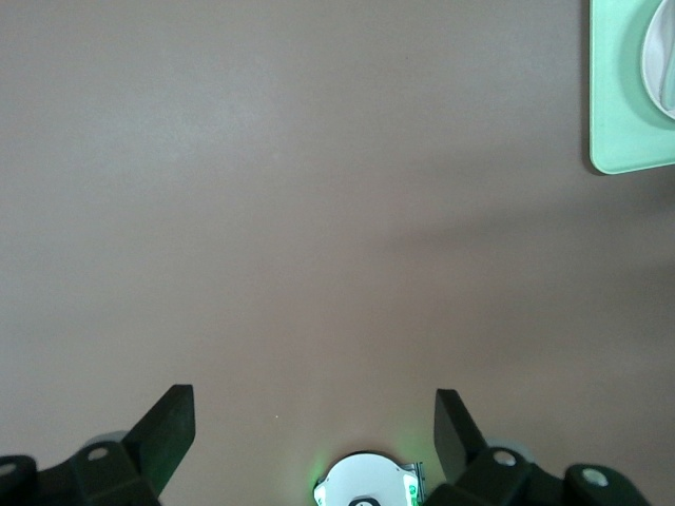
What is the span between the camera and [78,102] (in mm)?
559

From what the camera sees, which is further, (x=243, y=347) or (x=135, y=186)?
(x=243, y=347)

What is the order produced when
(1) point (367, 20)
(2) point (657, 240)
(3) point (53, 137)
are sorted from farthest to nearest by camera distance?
(2) point (657, 240), (3) point (53, 137), (1) point (367, 20)

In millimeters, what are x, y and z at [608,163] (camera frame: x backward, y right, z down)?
(-583, 385, -135)

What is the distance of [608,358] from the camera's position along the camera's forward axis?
67.2cm

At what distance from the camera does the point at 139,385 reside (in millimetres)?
684

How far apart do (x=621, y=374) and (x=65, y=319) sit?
0.918 metres

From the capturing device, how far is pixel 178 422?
0.138 meters

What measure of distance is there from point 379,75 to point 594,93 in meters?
0.298

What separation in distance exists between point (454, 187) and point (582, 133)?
19.4 cm

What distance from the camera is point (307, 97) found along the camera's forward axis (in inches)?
22.04

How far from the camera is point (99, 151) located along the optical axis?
0.578m

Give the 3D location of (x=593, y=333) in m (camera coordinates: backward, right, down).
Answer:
(-0.659, 0.410, 0.124)

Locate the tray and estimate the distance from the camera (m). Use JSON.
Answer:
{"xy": [622, 105], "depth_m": 0.563}

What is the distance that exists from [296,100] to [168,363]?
464 mm

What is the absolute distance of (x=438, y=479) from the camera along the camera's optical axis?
74.0cm

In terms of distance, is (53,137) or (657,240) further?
(657,240)

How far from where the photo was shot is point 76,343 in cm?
66.1
